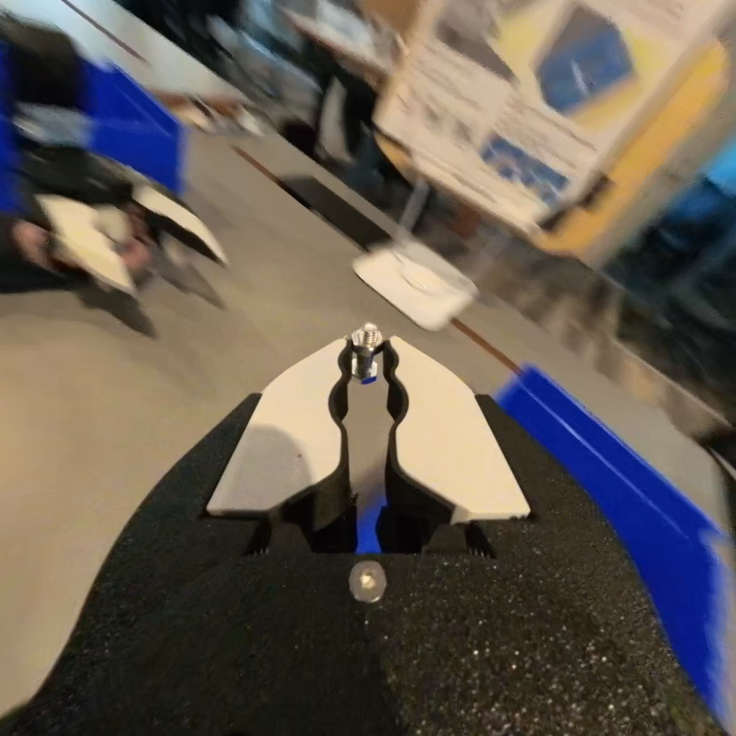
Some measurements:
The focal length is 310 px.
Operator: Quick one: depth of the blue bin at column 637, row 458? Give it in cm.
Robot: approximately 28.9cm
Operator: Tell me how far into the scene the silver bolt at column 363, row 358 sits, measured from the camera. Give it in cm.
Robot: approximately 13.6cm
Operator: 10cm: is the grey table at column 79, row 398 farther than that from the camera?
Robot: yes
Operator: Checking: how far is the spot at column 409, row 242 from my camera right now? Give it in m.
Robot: approximately 0.631m
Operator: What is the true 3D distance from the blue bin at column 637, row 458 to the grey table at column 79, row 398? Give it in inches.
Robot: approximately 19.5in
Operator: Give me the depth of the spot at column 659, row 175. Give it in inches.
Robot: approximately 103.0in
